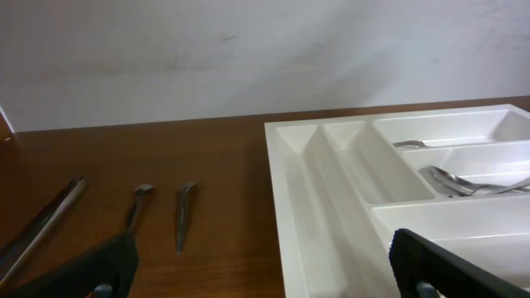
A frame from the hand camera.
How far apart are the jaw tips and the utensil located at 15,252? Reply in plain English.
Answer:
It's 36.6 cm.
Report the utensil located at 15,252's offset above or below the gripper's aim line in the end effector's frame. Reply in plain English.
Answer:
Shift 16.9 cm down.
